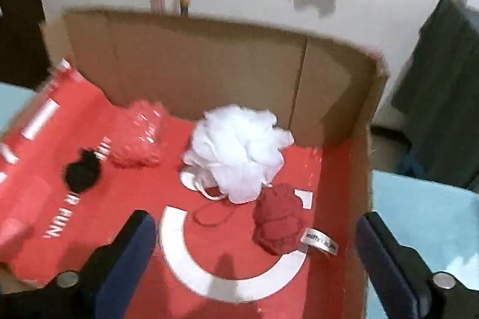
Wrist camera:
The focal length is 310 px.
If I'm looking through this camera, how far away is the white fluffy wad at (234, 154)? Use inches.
11.0 inches
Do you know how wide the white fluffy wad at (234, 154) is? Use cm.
9.1 centimeters
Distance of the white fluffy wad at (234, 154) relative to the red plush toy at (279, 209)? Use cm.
6.3 centimeters
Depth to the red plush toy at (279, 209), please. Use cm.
26.6 centimeters
